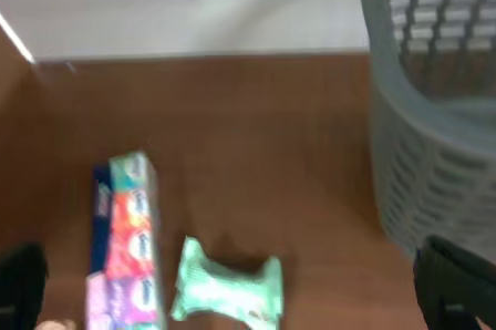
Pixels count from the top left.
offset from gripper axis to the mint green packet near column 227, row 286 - Left 14 millimeters and down 235 millimeters.
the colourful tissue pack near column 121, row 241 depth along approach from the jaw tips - 245 millimeters.
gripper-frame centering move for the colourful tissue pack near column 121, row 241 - Left 139 millimeters and down 225 millimeters.
